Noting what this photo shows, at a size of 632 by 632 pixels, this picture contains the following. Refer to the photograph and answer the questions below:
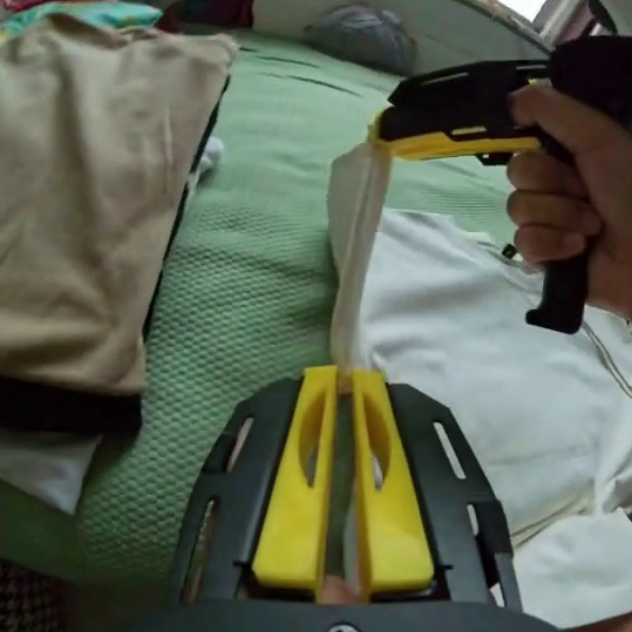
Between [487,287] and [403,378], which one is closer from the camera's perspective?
[403,378]

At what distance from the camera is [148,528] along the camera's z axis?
0.198 m

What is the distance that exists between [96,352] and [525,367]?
43.9cm

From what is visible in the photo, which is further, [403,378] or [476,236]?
[476,236]

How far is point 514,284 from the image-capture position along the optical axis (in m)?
0.417

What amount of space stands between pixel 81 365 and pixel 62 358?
0.55 inches

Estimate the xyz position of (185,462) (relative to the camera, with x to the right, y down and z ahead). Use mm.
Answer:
(-103, 107, 226)

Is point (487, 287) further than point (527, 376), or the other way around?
point (487, 287)

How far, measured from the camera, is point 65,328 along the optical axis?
18.6cm

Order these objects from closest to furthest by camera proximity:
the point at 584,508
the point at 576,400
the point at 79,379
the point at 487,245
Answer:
the point at 79,379 → the point at 584,508 → the point at 576,400 → the point at 487,245

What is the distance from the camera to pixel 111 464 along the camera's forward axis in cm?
21.0

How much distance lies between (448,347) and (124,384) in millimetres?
312

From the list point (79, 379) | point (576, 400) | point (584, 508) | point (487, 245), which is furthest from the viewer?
point (487, 245)

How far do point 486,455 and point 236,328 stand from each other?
27.0 cm

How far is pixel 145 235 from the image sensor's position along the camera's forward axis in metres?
0.240

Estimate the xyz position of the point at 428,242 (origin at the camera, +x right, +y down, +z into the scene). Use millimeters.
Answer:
(151, -106, 436)

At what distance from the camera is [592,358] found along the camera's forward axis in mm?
406

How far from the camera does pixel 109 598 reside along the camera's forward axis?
18.6cm

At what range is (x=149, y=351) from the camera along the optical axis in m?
0.272

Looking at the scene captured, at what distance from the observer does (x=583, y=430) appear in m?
0.315

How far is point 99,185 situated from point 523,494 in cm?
46.3

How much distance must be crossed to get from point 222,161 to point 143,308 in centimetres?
28.4

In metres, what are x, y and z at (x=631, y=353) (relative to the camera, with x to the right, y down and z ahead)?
(0.565, 0.032, 0.420)
